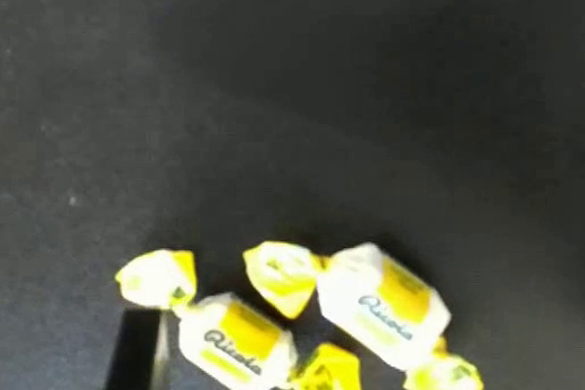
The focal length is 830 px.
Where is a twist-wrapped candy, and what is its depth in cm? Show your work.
Position in the image: (239, 347)
Edges: (217, 380), (259, 311)
Apparent span = √((259 - 217)² + (380 - 311)²) = 81 px
True span ≈ 1.7 cm
Depth = focal length × true span / apparent span = 830 × 1.7 / 81 = 17.4 cm
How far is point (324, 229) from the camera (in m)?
0.176
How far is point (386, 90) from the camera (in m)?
0.162
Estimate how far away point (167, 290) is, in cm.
17.9
